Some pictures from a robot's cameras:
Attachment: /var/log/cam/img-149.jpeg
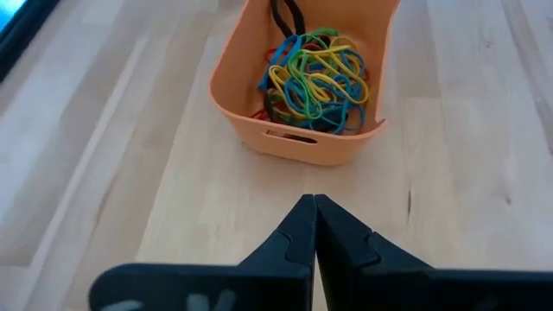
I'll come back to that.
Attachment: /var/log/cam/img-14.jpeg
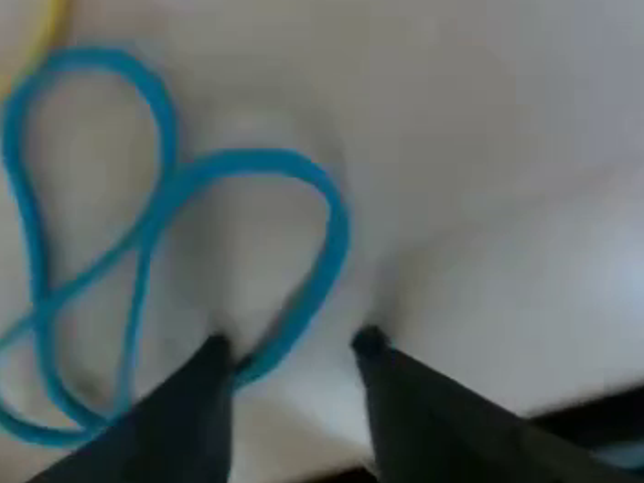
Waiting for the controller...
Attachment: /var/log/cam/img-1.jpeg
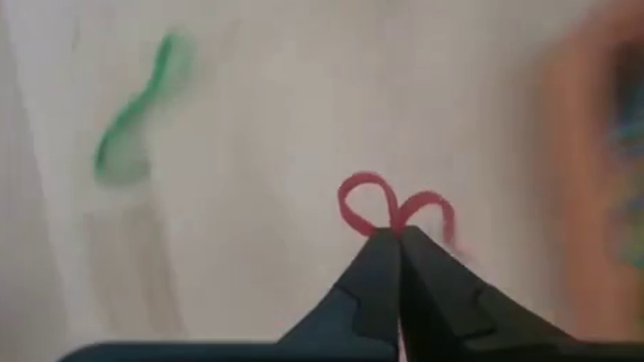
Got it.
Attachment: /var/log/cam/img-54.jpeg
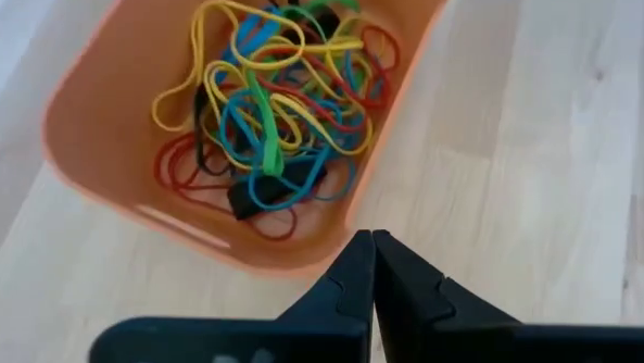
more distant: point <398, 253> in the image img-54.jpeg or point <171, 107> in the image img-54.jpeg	point <171, 107> in the image img-54.jpeg
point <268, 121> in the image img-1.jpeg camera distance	21.7 cm
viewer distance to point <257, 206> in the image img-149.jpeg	25.9 cm
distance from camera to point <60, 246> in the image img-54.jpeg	21.5 cm
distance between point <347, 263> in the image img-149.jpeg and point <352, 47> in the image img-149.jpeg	32.0 cm
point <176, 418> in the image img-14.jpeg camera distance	7.1 cm
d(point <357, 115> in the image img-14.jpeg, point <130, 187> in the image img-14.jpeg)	3.2 cm
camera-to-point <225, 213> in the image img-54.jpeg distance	21.6 cm
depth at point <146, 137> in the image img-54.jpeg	21.1 cm
